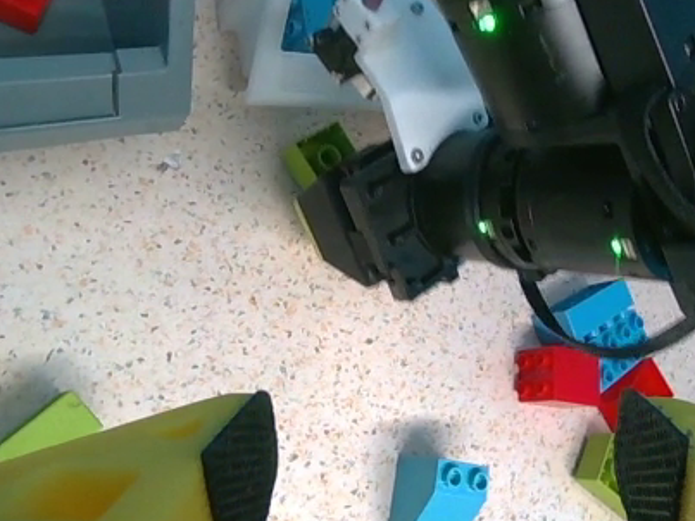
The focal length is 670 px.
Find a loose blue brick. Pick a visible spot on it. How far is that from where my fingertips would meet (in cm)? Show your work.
Where the fingertips would meet: pixel (447, 430), depth ≈ 9.3 cm
Loose blue brick: pixel (438, 508), depth ≈ 32.2 cm
Ahead = object depth − fingertip depth = 32.2 − 9.3 = 22.9 cm
Right of the fingertips ≈ -0.1 cm
Down from the fingertips ≈ 12.2 cm
Straight-line distance = √(ahead² + right² + down²) = √(22.9² + (-0.1)² + 12.2²) = 25.9 cm
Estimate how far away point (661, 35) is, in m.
0.181
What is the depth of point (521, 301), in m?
0.434
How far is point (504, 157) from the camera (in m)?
0.252
